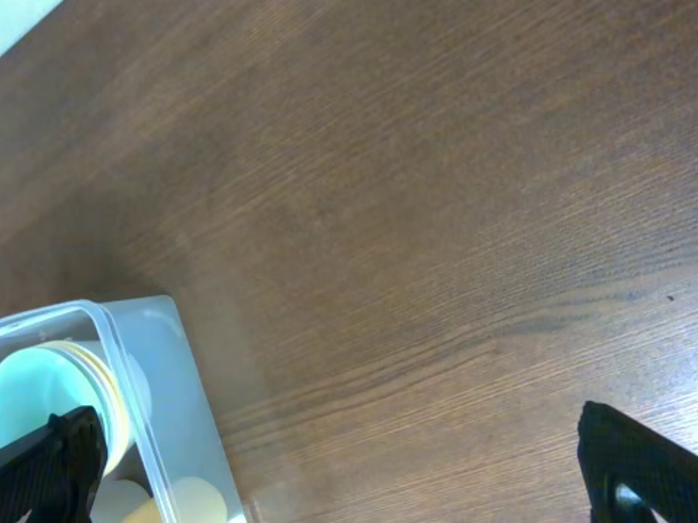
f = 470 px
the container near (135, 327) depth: 337 millimeters.
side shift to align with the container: Left 141 millimeters.
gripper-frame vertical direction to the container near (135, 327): Down.
